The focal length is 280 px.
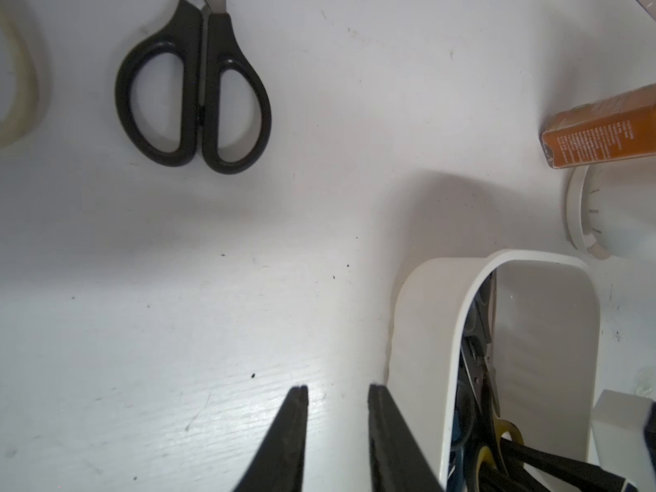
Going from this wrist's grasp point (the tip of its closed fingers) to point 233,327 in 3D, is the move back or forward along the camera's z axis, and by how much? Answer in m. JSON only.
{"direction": "forward", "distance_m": 0.061}

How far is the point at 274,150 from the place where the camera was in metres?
0.16

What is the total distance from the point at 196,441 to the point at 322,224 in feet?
0.43

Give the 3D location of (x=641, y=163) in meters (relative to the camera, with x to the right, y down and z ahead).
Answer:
(0.296, -0.073, 0.245)

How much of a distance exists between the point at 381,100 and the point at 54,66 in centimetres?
16.8

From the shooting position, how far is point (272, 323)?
166mm

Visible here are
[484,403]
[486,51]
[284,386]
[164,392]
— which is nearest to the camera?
[164,392]

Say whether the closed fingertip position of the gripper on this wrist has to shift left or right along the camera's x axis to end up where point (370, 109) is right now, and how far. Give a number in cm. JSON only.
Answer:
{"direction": "right", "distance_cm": 2.5}

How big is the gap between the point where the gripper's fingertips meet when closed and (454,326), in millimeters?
79

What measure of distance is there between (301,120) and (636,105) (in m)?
0.27

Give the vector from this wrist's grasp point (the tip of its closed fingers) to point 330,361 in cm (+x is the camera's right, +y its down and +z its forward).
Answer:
(-0.2, 2.3, 8.8)

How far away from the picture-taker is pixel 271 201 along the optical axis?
161 mm

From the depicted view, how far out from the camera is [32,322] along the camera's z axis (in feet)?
0.41

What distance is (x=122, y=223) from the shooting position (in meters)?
0.13

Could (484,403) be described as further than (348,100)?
Yes

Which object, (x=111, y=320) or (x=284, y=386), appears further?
(x=284, y=386)

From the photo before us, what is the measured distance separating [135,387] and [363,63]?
217 millimetres

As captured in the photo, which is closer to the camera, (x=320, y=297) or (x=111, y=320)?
(x=111, y=320)

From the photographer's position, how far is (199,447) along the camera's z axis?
154 mm

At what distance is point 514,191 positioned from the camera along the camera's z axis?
10.09 inches

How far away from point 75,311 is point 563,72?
44.5cm

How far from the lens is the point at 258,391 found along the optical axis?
0.17m

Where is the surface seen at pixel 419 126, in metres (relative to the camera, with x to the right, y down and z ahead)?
(0.069, -0.084, 0.202)

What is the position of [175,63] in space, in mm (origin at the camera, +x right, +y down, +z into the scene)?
(-75, -85, 138)

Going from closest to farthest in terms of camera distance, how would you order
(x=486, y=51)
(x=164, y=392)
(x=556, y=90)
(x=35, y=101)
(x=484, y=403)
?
(x=35, y=101) → (x=164, y=392) → (x=484, y=403) → (x=486, y=51) → (x=556, y=90)

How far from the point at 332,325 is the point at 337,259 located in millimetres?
41

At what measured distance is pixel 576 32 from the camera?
28.9cm
